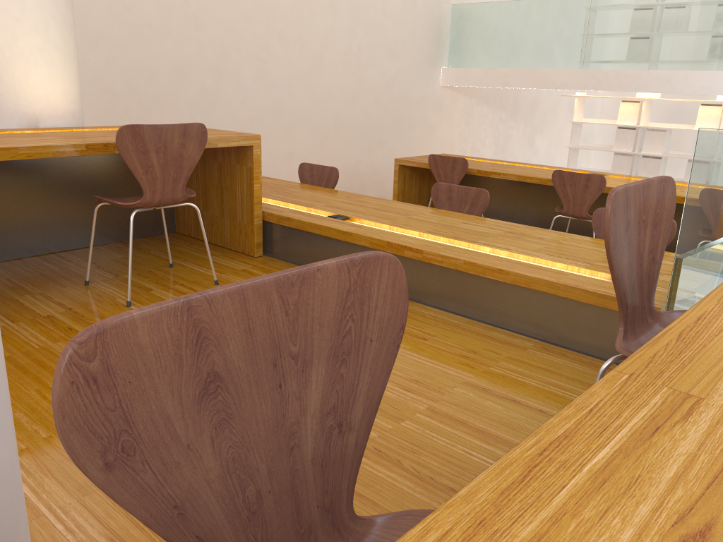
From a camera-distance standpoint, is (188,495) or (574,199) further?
(574,199)

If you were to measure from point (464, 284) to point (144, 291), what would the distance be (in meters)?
1.32

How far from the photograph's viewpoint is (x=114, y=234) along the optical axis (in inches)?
131

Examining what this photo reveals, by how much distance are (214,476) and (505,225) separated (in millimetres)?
2623

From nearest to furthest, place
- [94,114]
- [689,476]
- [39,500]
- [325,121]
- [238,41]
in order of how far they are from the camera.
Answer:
1. [689,476]
2. [39,500]
3. [94,114]
4. [238,41]
5. [325,121]

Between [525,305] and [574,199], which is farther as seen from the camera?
[574,199]

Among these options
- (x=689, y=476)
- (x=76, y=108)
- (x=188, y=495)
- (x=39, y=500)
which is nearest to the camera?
(x=689, y=476)

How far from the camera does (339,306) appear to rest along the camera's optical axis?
0.64 m

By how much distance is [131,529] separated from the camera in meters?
1.24

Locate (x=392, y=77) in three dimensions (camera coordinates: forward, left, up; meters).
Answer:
(7.42, -0.37, 2.30)

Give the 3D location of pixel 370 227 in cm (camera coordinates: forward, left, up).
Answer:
(286, -4, 20)

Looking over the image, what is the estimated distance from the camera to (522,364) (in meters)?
2.04

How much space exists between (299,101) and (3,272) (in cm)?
415

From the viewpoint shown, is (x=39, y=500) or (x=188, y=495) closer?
(x=188, y=495)

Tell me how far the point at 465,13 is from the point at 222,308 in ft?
26.6

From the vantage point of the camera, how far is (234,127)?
5916mm

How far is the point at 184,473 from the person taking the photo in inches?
20.4

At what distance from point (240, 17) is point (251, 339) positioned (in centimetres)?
575

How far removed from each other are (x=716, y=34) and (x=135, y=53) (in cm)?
540

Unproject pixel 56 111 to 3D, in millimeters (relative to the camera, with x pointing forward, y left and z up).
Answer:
(3042, 1484, 777)

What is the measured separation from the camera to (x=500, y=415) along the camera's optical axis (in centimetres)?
172

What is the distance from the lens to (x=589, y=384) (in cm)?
192

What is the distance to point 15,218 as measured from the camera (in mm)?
2956
